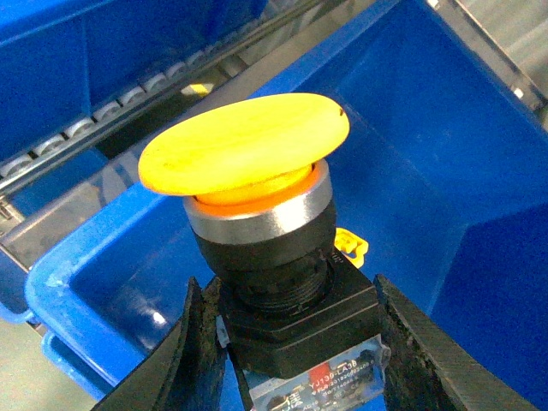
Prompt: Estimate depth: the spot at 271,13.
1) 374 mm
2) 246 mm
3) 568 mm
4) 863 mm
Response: 3)

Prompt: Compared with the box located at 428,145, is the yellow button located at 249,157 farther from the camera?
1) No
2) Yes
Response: 1)

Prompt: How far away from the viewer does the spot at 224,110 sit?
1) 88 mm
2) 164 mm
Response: 1)

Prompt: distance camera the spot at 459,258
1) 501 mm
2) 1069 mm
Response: 1)

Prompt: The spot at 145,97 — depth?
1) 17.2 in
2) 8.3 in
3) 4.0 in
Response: 1)

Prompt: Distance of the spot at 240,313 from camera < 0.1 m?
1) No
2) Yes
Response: 2)

